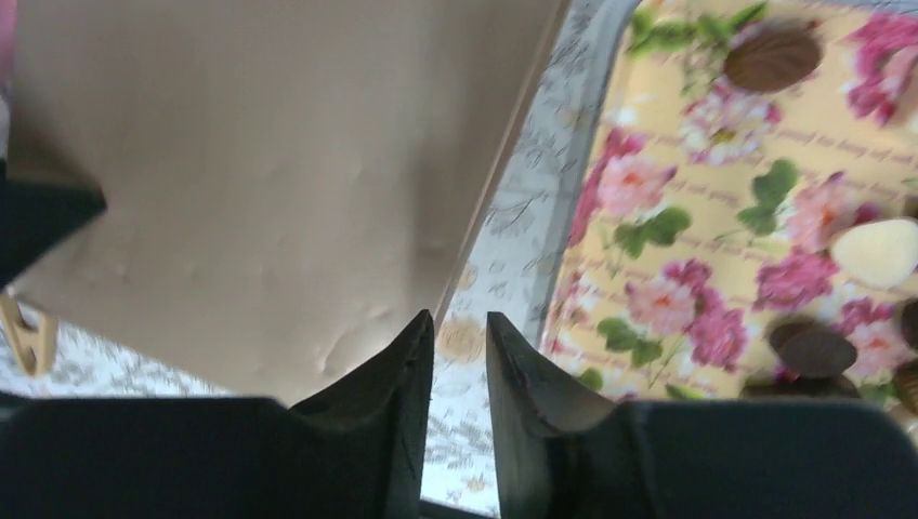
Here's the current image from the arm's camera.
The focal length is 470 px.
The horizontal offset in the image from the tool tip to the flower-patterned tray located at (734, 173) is 13.0 cm right.
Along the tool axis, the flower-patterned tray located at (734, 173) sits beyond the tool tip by 9.4 cm.
